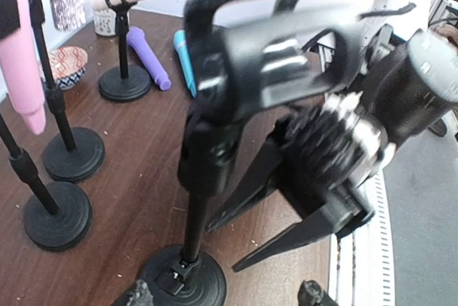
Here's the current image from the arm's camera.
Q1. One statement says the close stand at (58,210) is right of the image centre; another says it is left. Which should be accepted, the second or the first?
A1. the second

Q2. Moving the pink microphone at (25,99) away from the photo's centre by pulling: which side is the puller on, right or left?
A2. left

